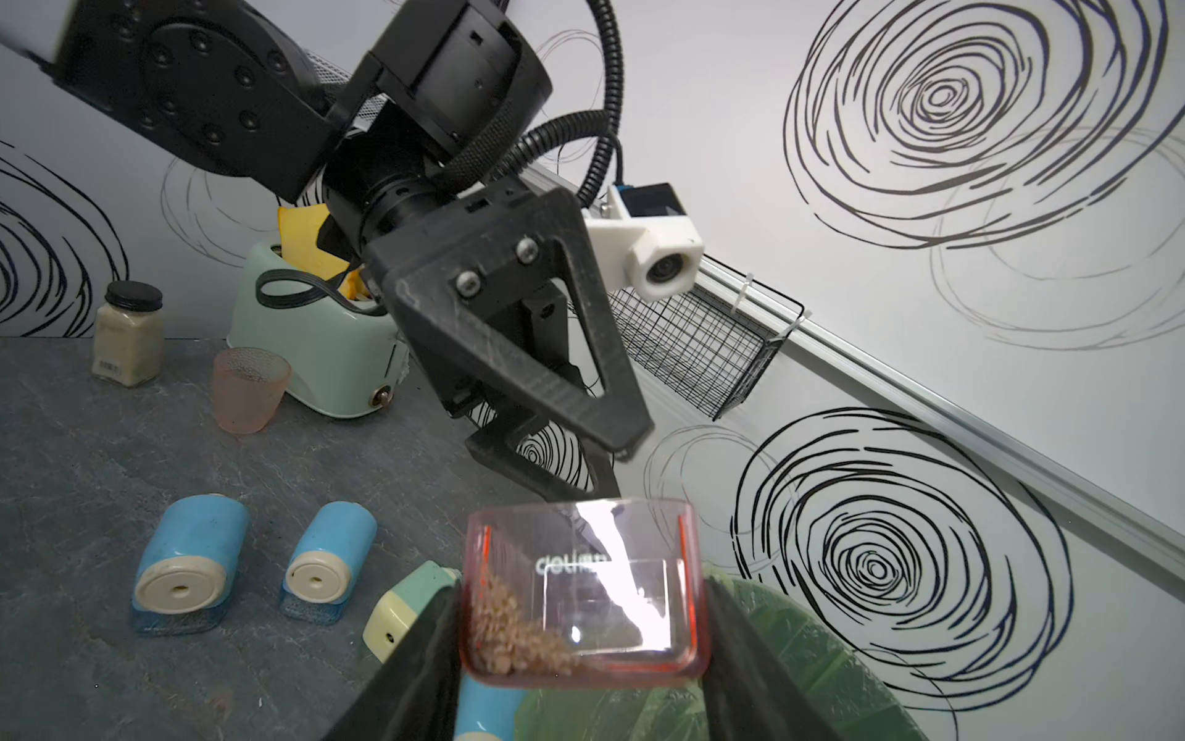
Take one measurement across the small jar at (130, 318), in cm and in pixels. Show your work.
True size ~ 11.3 cm
Endpoints: (125, 386), (133, 281)
Apparent size = sqrt((133 - 125)**2 + (386 - 281)**2) = 105 px
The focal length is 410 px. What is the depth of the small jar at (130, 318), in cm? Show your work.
Distance from the camera = focal length * true size / apparent size = 410 * 11.3 / 105 = 44.1 cm
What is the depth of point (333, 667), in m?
0.358
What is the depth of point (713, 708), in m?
0.086
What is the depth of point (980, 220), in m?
0.425
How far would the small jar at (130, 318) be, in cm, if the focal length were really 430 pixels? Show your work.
Distance from the camera = focal length * true size / apparent size = 430 * 11.3 / 105 = 46.3 cm
